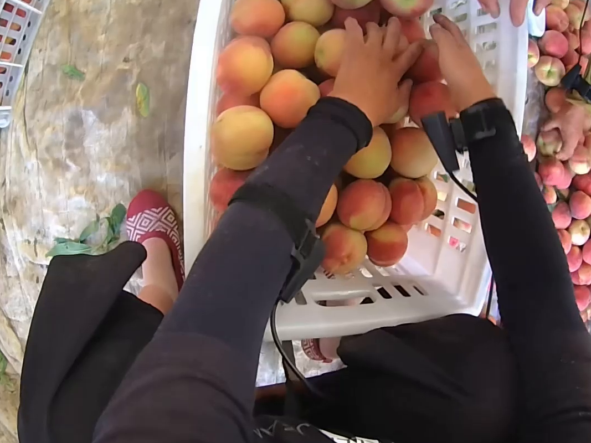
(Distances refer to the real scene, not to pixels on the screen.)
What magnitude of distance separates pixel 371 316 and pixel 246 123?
0.248 meters

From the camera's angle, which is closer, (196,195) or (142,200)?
(196,195)

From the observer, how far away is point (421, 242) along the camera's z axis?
49.8cm

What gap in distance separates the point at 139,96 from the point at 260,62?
27.8 centimetres

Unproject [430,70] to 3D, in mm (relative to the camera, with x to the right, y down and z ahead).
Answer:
(175, -200, 391)

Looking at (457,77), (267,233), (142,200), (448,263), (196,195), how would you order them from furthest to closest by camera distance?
(142,200)
(448,263)
(457,77)
(196,195)
(267,233)

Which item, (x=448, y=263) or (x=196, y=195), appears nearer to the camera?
(x=196, y=195)

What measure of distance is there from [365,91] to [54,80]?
0.540 meters

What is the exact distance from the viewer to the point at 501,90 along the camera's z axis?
1.053 feet

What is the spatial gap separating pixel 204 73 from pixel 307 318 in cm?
25.7

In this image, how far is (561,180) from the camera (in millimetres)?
618

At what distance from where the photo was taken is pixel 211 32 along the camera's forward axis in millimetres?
237

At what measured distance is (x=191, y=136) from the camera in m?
0.261

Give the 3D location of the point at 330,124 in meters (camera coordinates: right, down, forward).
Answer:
(0.031, -0.087, 0.296)

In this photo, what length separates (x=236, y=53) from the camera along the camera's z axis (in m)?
0.335

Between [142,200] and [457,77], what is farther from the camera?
[142,200]

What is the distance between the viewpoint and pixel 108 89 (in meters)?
0.485

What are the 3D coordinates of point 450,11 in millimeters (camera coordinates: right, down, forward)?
(224, -316, 398)

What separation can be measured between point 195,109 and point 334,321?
244mm

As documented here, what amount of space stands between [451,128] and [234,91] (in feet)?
0.813

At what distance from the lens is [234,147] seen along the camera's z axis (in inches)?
13.90

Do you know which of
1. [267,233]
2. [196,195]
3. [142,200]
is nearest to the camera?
[267,233]

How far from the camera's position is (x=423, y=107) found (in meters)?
0.397
